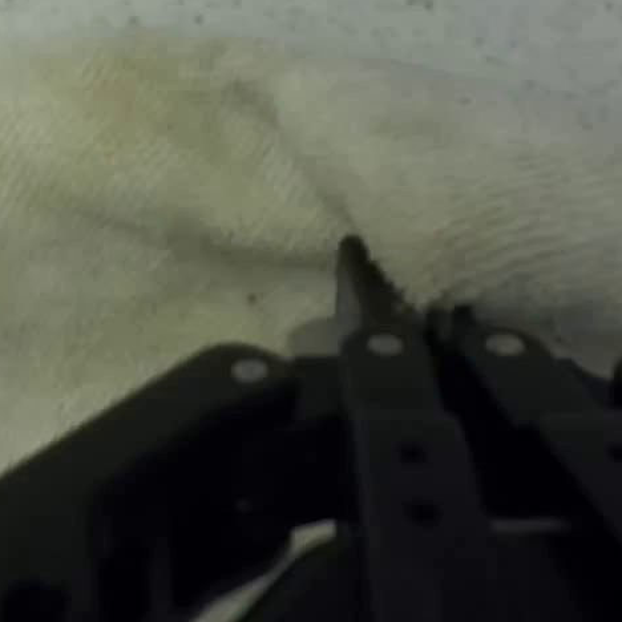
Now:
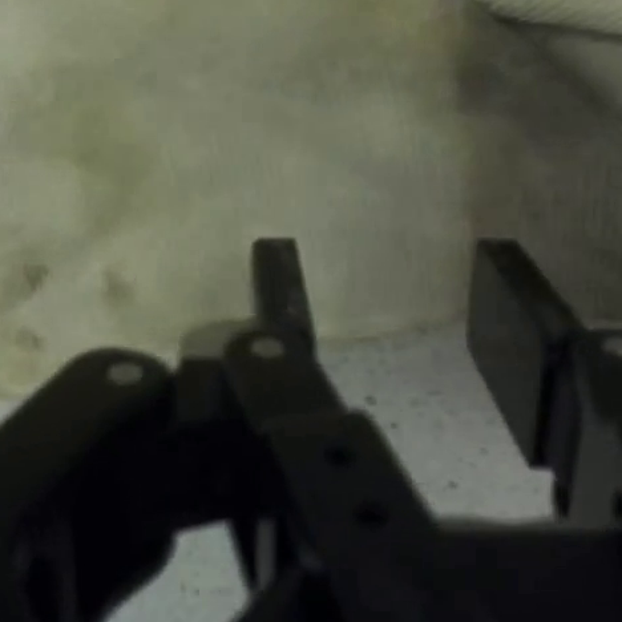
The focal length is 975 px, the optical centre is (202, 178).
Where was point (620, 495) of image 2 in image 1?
on the gripper
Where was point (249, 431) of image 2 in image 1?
on the gripper
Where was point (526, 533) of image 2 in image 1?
on the gripper
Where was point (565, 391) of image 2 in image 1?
on the gripper
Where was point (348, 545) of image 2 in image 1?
on the gripper
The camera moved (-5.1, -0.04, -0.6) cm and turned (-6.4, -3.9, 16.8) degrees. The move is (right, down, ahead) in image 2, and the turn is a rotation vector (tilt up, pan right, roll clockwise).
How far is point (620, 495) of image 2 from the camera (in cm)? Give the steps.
In image 1: it moves with the camera, so can't triangulate
Depth ~ 10.2 cm
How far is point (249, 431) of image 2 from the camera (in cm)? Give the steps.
In image 1: it moves with the camera, so can't triangulate
Depth ~ 11.0 cm
